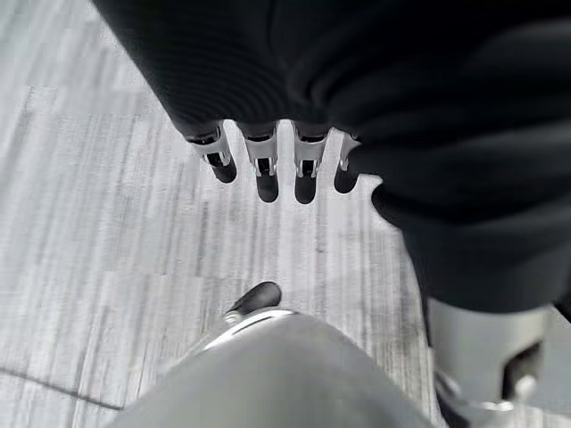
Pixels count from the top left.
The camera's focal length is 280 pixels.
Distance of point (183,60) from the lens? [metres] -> That's 0.067 metres.
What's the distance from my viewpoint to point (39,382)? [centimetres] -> That's 54.7 centimetres.
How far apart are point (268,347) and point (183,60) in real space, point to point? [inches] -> Looks like 6.5 inches.
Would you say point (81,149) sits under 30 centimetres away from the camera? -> No
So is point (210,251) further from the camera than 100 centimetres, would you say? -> No
